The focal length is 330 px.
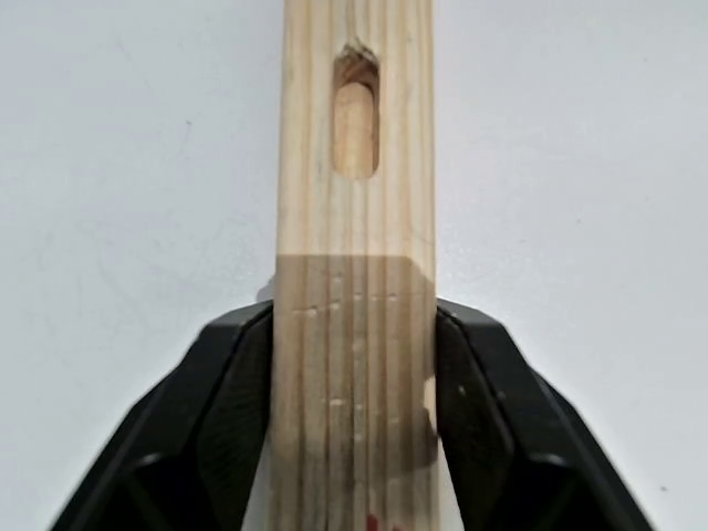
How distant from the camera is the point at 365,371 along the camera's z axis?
82 mm

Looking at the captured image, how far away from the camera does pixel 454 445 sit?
73 mm

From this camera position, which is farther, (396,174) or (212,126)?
(212,126)

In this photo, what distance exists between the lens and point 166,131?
11.6cm

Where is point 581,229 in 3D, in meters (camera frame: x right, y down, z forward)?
(0.078, -0.019, 0.116)

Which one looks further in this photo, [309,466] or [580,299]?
[580,299]

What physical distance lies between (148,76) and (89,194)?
0.152ft

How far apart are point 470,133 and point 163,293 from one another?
11.8 cm

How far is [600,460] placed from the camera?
0.06m

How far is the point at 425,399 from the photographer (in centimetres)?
8.1

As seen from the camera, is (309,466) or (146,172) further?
(146,172)

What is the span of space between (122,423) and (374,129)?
8.9 cm

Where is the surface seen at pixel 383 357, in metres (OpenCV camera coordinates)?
(0.007, 0.018, 0.082)

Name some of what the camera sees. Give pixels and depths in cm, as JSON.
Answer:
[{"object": "loose leg", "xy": [354, 221], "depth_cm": 8.5}]

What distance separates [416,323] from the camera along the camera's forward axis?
0.273 ft

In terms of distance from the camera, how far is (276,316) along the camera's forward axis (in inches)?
3.27

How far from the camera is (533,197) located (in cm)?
11.6
